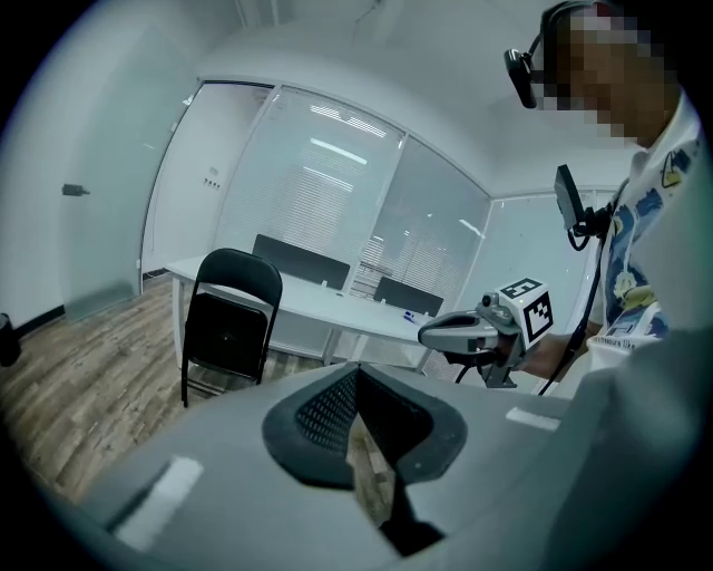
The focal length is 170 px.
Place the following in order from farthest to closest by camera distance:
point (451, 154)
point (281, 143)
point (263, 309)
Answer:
point (451, 154)
point (281, 143)
point (263, 309)

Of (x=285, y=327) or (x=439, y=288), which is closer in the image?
(x=285, y=327)

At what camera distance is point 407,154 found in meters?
1.282

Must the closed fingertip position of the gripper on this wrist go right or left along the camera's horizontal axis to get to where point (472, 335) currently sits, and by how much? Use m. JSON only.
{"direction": "right", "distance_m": 0.145}

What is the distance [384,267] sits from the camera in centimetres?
150.0

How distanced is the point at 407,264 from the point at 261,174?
4.868 feet

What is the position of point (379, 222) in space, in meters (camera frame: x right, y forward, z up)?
(0.210, 1.392, 0.527)

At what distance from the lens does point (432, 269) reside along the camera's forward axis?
162.0 cm

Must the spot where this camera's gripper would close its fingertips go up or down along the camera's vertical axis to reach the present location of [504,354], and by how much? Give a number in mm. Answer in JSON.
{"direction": "down", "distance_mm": 46}

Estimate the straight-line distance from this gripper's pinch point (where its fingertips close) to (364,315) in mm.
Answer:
1036

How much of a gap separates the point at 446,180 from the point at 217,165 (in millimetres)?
2177

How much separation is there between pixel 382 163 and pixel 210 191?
1574 millimetres

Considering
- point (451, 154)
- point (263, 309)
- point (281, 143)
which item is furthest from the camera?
point (451, 154)

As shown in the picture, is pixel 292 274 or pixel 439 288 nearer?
pixel 292 274

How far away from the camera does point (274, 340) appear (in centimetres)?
147.9

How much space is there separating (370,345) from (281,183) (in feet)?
5.723

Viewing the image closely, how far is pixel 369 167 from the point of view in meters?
1.253

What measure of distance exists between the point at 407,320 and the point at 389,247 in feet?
2.154

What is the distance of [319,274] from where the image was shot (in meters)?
1.368

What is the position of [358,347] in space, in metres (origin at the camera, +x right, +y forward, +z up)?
(0.020, 0.998, -0.394)

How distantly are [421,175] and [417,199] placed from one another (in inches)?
9.54

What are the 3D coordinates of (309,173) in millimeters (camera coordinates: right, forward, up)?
(-363, 1174, 875)

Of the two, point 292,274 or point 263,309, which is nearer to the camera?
point 263,309

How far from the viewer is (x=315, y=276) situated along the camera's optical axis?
136.4cm

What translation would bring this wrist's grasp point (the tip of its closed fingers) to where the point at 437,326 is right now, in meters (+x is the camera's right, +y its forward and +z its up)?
(0.112, 0.117, -0.009)

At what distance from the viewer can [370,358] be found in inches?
70.60

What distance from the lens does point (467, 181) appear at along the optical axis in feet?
4.823
